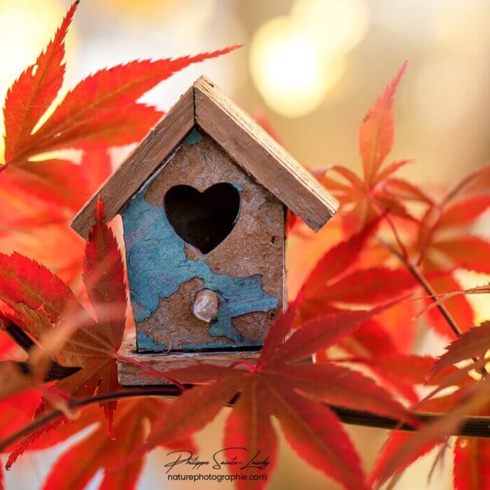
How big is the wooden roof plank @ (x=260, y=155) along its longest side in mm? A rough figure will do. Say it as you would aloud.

Forty-eight millimetres

